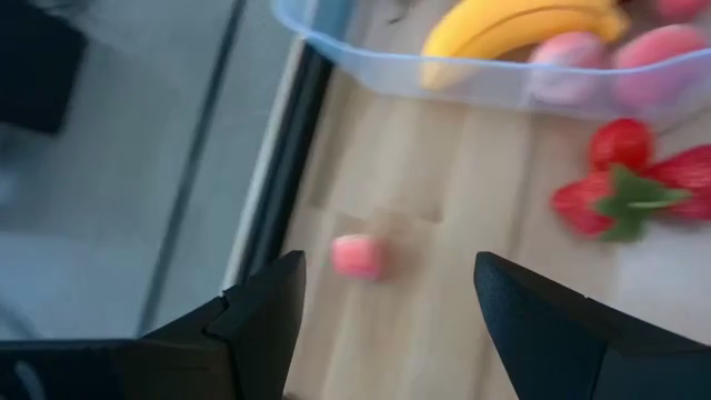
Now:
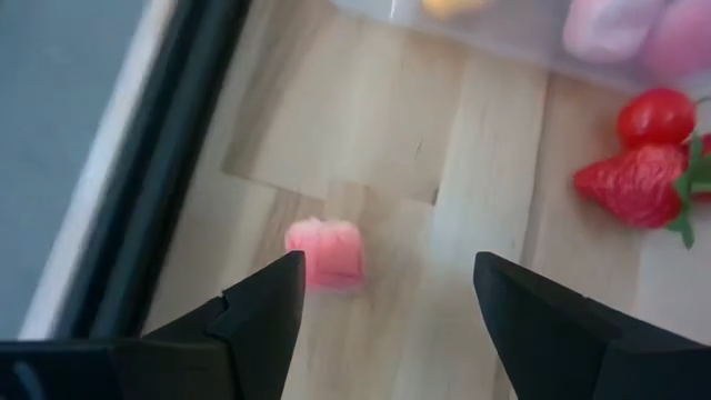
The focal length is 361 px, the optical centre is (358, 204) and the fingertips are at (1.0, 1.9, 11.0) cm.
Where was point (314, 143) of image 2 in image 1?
[361, 184]
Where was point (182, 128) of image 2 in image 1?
[285, 182]
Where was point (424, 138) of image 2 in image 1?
[434, 173]
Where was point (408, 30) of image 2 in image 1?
[423, 99]
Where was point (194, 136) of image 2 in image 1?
[293, 186]
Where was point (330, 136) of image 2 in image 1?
[371, 178]
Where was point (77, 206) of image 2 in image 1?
[241, 228]
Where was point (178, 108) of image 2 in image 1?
[283, 171]
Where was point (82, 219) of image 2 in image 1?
[242, 235]
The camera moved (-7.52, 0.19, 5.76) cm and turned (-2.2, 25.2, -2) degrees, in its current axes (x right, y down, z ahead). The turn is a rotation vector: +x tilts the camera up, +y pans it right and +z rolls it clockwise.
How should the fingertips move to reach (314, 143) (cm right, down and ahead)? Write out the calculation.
In image 1: (361, 184)
Lens distortion: small
Corrected for the turn = (361, 184) rotated by (2.2, -25.2, 2) degrees = (193, 164)
Parallax in x = 193 - 314 = -121 px
Pixels from centre = 193 - 358 = -165 px
Depth = (focal length * move right - pixels from centre * move ahead) / parallax = (361 * (-7.52) - (-165) * 5.76) / (-121) = (-2714.72 - (-950.4)) / (-121) = -1764.32 / (-121) = 14.6 cm
Right of the camera = (x - centre x) * depth / focal length = (314 - 358) * 14.6 / 361 = -1.8 cm
Down from the camera = (y - centre y) * depth / focal length = (143 - 204) * 14.6 / 361 = -2.5 cm
Offset = (right, down, depth) - fingertips = (-1.8, -2.5, 14.6) - (1.0, 1.9, 11.0) = (-2.8, -4.4, 3.6) cm
If I closed now, would that point be between the fingertips? no
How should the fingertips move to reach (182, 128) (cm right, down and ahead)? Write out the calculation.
In image 1: (285, 182)
Lens distortion: small
Corrected for the turn = (285, 182) rotated by (2.2, -25.2, 2) degrees = (90, 155)
Parallax in x = 90 - 182 = -92 px
Pixels from centre = 90 - 358 = -268 px
Depth = (focal length * move right - pixels from centre * move ahead) / parallax = (361 * (-7.52) - (-268) * 5.76) / (-92) = (-2714.72 - (-1543.68)) / (-92) = -1171.04 / (-92) = 12.7 cm
Right of the camera = (x - centre x) * depth / focal length = (182 - 358) * 12.7 / 361 = -6.2 cm
Down from the camera = (y - centre y) * depth / focal length = (128 - 204) * 12.7 / 361 = -2.7 cm
Offset = (right, down, depth) - fingertips = (-6.2, -2.7, 12.7) - (1.0, 1.9, 11.0) = (-7.2, -4.6, 1.7) cm
If I closed now, would that point be between the fingertips? no
